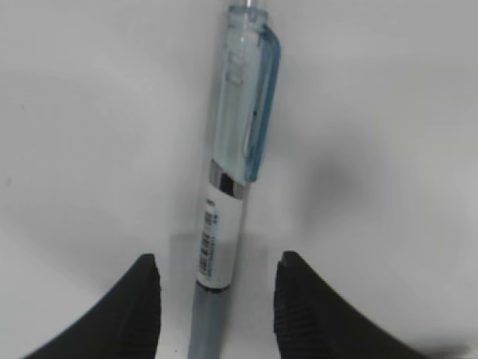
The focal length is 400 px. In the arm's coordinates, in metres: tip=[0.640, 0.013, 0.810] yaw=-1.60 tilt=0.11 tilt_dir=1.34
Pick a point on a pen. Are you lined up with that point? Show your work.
Pen: at (230, 188)
Where the gripper would land: (216, 253)
Error right in the picture ≈ 0.003 m
Error up in the picture ≈ 0.022 m
Picture right, in the arm's axes = (cos(yaw), sin(yaw)) = (cos(-1.60), sin(-1.60)) = (-0.029, -1.000)
Picture up, in the arm's axes = (-sin(yaw), cos(yaw)) = (1.000, -0.029)
Move = error right · picture right + error up · picture up = 0.003 · (-0.029, -1.000) + 0.022 · (1.000, -0.029) = (0.022, -0.004) m
New position = tip + move = (0.640, 0.013) + (0.022, -0.004) = (0.662, 0.009) m
Length of the move = √(0.022² + (-0.004)²) = 0.022 m
Lined up (within 0.02 m)? 0.022 ≥ 0.02, so no
